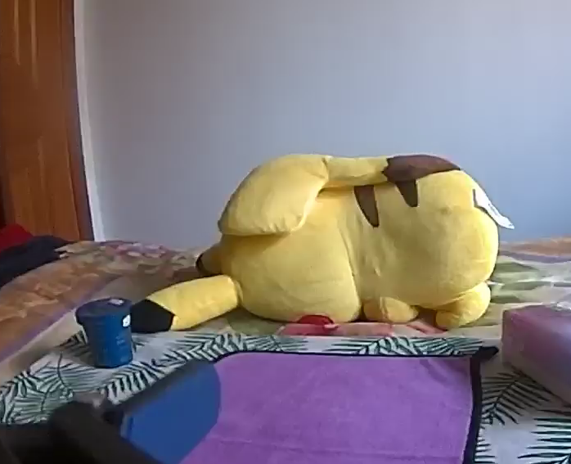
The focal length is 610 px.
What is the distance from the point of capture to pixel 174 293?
0.780 metres

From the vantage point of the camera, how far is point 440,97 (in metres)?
1.661

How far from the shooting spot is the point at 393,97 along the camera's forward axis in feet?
5.603

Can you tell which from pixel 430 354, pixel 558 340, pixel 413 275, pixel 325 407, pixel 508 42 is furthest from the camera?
pixel 508 42

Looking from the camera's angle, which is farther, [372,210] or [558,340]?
[372,210]

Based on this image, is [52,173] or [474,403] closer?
[474,403]

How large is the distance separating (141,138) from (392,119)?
33.98 inches

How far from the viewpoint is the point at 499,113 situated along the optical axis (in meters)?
1.612

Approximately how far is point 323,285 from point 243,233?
12.1cm

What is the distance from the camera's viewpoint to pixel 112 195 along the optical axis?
83.37 inches

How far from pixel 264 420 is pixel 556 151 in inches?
54.27

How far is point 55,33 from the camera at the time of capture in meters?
1.888

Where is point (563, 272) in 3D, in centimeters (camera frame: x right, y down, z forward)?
(41.2, 6.2, 83.7)

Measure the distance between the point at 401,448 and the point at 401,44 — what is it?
1.433m

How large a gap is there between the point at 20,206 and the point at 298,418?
1549 millimetres

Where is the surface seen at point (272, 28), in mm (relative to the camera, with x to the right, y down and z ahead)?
(-55, -616, 1785)

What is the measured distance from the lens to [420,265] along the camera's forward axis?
741 millimetres

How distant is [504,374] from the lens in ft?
1.798

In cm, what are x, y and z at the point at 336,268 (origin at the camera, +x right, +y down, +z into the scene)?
(6.5, 4.6, 77.1)

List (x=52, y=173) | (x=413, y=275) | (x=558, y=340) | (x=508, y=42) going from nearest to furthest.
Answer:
(x=558, y=340) → (x=413, y=275) → (x=508, y=42) → (x=52, y=173)

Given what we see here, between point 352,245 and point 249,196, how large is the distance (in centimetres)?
14.8

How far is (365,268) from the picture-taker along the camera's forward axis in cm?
77.0

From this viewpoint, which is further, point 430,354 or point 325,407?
point 430,354
